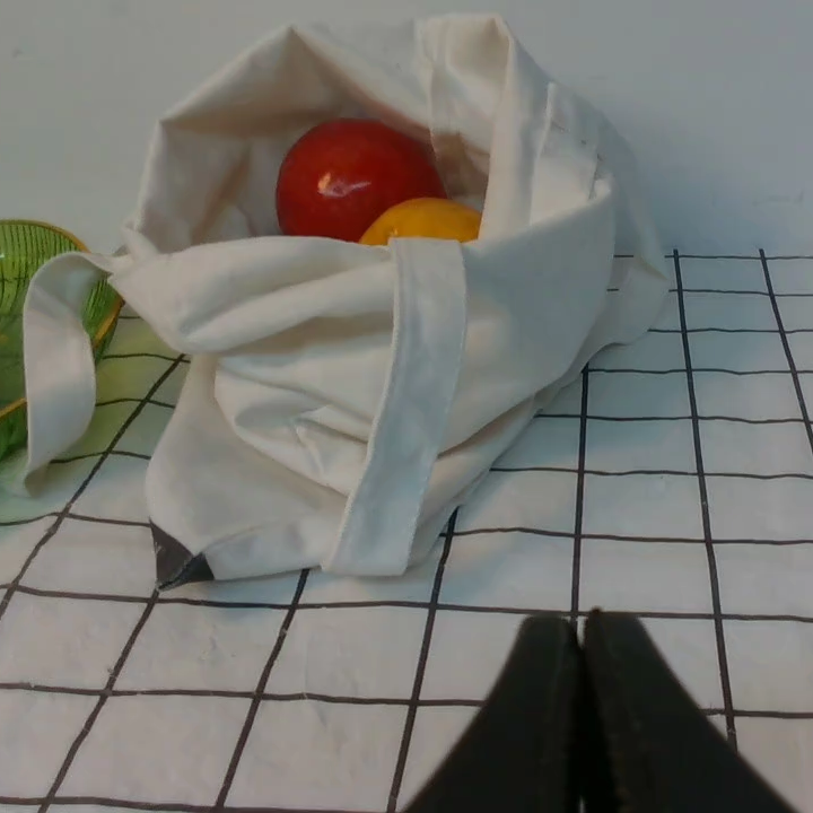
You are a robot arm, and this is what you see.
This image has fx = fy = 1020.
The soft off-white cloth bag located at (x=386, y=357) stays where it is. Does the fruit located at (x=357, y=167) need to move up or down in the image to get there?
down

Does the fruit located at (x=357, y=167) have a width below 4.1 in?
yes

